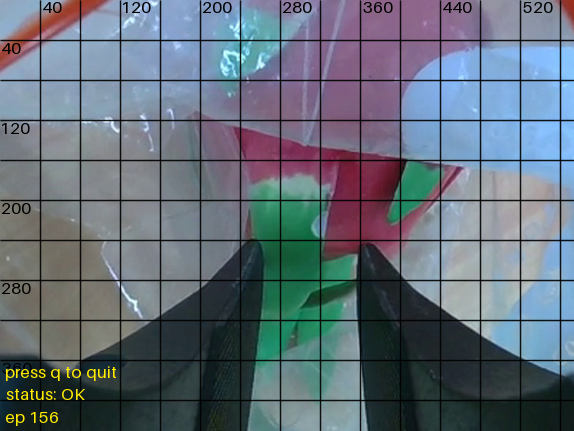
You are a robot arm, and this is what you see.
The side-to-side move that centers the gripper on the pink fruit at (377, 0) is 20 mm to the right.
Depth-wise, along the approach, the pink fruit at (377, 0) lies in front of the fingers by 73 mm.
